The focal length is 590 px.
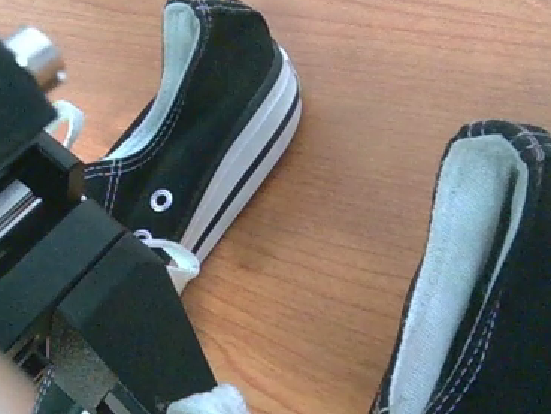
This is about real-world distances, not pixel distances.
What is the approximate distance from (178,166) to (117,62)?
0.148 meters

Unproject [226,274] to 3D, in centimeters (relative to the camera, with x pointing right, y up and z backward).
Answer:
(-2.0, -2.8, -23.7)

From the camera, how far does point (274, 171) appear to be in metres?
0.253

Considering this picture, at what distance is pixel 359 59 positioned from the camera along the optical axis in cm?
26.3

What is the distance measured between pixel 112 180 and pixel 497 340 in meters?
0.154

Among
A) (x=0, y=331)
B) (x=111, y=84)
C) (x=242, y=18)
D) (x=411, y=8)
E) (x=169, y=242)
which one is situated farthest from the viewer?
(x=111, y=84)

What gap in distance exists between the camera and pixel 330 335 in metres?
0.205

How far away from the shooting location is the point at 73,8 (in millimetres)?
400

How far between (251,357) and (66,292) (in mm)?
130

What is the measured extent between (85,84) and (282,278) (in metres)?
0.198

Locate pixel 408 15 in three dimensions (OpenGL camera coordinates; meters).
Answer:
(0.057, 0.082, -0.263)

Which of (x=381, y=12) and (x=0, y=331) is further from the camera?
(x=381, y=12)

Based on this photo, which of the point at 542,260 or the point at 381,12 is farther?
the point at 381,12

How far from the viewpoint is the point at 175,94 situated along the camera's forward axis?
238 millimetres

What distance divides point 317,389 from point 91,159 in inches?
7.25

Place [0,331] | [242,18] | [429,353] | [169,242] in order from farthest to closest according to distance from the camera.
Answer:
[242,18], [169,242], [429,353], [0,331]

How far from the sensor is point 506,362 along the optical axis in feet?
0.456

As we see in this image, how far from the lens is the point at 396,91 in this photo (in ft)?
0.808

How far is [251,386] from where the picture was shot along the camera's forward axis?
8.18 inches

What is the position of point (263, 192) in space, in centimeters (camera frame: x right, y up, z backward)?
(-0.5, 0.6, -25.0)

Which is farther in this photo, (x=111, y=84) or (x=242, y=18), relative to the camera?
(x=111, y=84)

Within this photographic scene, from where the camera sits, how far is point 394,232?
0.706ft

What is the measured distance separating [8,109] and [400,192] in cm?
15.5
